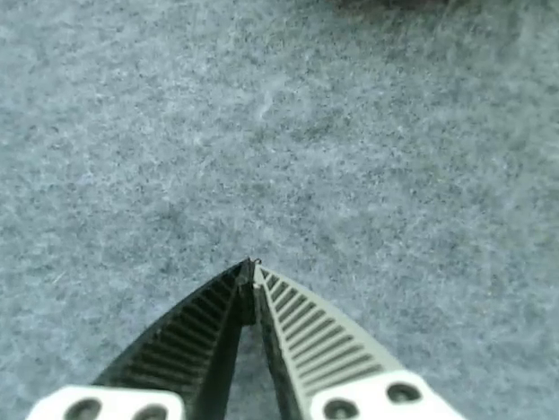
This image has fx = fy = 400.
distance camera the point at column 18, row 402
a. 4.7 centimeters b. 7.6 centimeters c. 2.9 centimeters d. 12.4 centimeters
d

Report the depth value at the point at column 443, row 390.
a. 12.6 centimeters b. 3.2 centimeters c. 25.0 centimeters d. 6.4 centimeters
a

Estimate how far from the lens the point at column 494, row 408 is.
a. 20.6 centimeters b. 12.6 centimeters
b

